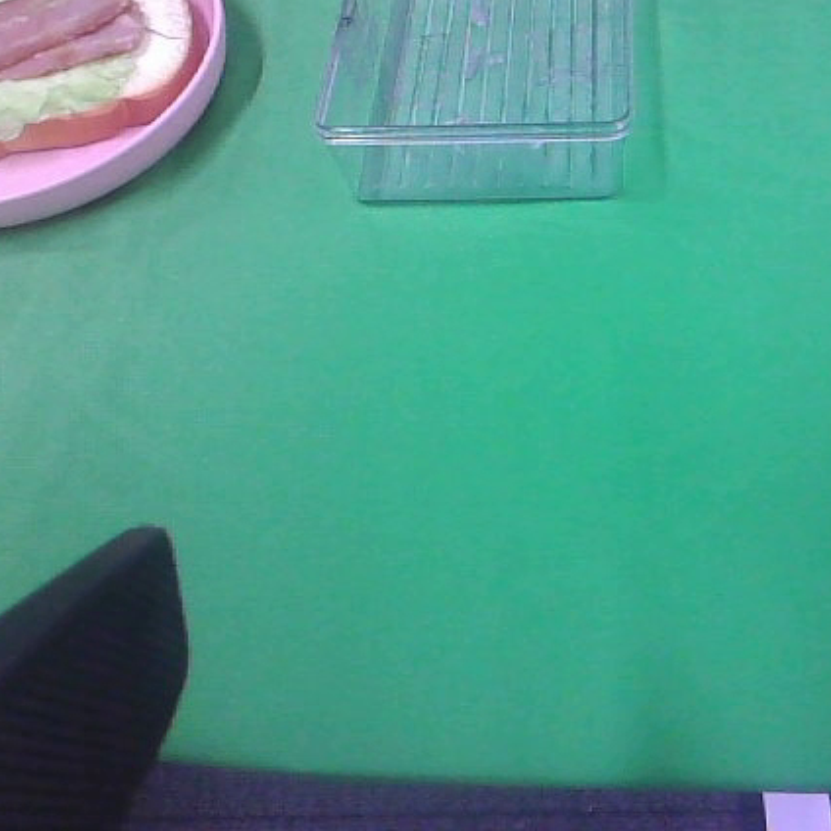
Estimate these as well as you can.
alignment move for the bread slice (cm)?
Left 17.2cm; up 2.1cm
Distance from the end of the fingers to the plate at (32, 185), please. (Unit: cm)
42.0cm
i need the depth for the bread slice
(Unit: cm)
47.1cm
